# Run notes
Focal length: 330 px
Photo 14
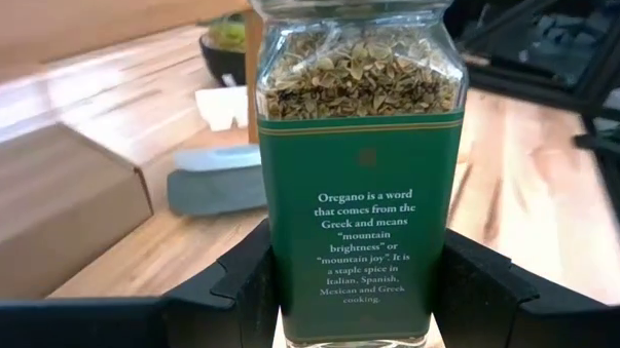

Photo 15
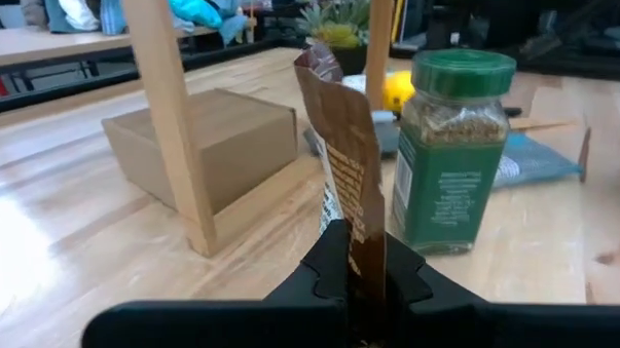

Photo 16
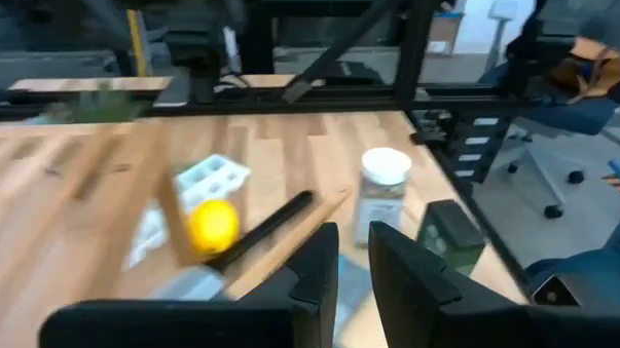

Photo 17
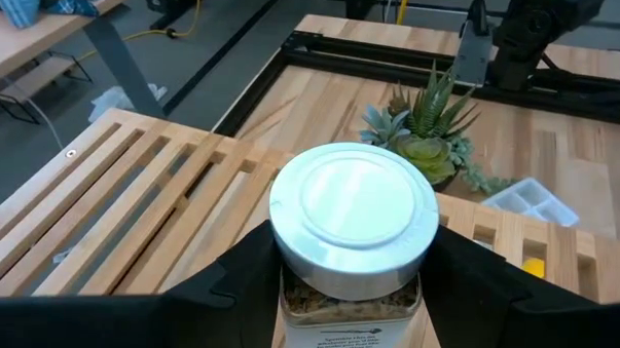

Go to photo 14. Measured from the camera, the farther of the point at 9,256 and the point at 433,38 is the point at 9,256.
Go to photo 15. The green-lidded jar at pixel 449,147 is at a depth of 15.7 centimetres.
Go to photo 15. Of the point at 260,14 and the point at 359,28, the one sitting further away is the point at 260,14.
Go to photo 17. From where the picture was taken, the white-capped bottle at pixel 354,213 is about 8.4 centimetres away.
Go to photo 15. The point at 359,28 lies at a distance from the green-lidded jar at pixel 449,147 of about 40.1 centimetres.
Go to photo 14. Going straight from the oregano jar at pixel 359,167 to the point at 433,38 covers 2.9 centimetres.
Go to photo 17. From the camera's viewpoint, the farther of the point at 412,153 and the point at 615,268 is the point at 412,153.
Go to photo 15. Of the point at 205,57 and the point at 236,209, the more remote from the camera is the point at 205,57.
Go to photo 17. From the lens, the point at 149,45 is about 238.8 centimetres away.
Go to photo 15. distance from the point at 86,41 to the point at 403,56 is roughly 102.9 centimetres
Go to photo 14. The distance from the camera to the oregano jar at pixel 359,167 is 6.9 centimetres.
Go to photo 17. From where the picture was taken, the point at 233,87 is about 199.9 centimetres away.
